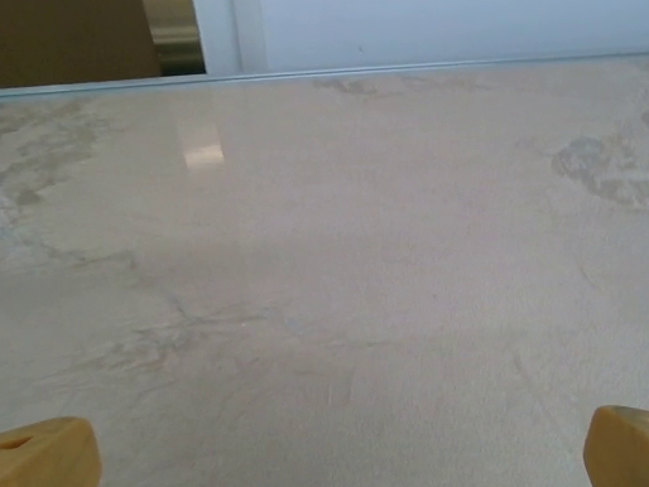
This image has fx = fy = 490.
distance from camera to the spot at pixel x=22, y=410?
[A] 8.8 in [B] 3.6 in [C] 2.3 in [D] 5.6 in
[A] 8.8 in
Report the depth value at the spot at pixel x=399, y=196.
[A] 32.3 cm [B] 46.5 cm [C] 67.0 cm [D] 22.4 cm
[A] 32.3 cm
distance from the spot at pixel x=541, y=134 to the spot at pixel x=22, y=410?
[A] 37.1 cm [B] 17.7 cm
[A] 37.1 cm
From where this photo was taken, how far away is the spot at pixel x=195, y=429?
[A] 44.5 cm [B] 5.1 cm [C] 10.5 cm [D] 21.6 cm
[D] 21.6 cm
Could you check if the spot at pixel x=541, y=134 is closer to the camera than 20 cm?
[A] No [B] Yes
[A] No
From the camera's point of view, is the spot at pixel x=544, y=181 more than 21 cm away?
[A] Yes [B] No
[A] Yes
